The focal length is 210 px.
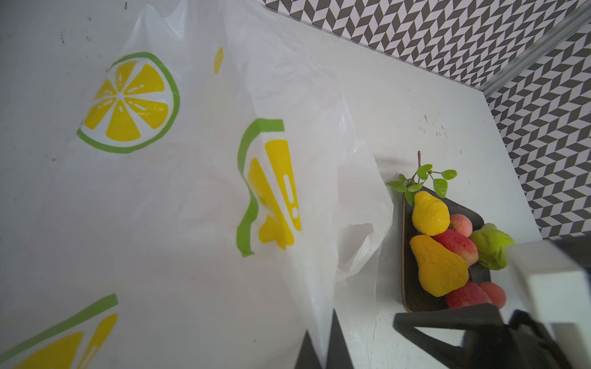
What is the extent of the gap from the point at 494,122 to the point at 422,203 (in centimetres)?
50.5

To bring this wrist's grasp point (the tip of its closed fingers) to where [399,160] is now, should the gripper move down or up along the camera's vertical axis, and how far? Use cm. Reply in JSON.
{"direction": "up", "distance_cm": 12.1}

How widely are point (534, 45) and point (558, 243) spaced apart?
0.765 m

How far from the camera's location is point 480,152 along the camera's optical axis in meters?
0.533

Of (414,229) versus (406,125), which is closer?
(414,229)

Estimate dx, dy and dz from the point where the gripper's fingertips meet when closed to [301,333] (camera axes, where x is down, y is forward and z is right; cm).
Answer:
(9.5, 14.6, -1.5)

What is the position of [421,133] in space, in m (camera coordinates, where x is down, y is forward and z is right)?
(-0.139, 0.470, 0.241)

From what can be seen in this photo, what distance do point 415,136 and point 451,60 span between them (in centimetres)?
30.8

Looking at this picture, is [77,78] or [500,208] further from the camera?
[500,208]

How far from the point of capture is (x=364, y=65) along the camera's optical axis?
0.456m

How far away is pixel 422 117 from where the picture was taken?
49.1 cm

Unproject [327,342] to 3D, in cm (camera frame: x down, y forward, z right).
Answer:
(4.5, 7.0, 0.4)

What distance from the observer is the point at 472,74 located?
2.079 feet

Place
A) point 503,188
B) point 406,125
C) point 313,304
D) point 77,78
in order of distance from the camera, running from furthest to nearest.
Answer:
point 503,188, point 406,125, point 77,78, point 313,304

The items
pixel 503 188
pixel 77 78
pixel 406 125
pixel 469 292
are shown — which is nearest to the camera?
pixel 77 78

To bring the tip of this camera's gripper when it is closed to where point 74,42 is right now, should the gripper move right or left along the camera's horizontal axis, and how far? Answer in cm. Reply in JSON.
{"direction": "left", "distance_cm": 28.9}

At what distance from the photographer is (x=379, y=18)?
0.465 meters

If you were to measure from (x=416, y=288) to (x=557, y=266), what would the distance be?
0.225m

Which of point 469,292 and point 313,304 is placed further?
point 469,292

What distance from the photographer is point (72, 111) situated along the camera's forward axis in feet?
0.745

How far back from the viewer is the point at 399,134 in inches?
17.32

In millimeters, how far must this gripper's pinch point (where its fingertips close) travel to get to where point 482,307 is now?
170

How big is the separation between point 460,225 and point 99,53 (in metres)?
0.565

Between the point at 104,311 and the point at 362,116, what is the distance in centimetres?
44.4

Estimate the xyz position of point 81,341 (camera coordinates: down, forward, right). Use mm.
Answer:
(116, 182, -206)

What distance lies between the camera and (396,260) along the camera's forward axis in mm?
330

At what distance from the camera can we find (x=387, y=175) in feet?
1.262
